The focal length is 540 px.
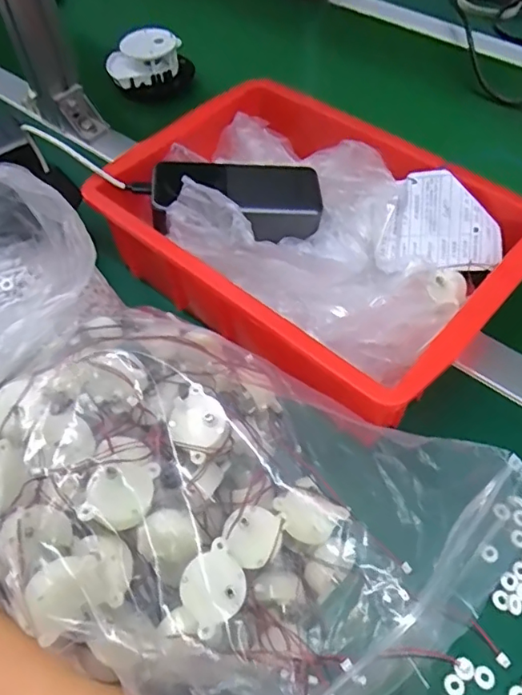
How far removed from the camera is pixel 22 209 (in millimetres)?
391

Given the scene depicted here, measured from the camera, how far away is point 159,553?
267 mm

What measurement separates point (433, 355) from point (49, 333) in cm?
22.5

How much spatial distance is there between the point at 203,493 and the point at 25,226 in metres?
0.253

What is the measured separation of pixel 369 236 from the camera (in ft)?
1.352

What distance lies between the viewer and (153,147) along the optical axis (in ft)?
1.398

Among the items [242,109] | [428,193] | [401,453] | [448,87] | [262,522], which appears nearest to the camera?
[262,522]

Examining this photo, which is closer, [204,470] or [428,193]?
[204,470]

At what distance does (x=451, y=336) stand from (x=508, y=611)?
0.536 feet

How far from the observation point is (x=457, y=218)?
39.8 cm

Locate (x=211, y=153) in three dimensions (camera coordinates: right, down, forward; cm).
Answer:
(-4.3, -17.0, 47.0)

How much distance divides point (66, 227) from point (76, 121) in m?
0.346

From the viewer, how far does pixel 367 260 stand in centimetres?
39.9

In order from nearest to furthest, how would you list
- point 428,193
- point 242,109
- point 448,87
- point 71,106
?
point 428,193, point 242,109, point 71,106, point 448,87

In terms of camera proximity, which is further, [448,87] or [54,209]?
[448,87]

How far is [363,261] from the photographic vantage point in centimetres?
39.7

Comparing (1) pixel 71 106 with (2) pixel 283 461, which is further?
(1) pixel 71 106

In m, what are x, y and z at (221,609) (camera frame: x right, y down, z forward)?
(-0.019, 0.126, 0.257)

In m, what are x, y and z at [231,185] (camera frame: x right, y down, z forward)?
(-0.022, -0.122, 0.405)

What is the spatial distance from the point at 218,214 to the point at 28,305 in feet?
0.420

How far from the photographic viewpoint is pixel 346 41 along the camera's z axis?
0.793m

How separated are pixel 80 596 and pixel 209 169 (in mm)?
303

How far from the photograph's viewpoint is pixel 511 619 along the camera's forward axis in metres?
0.310
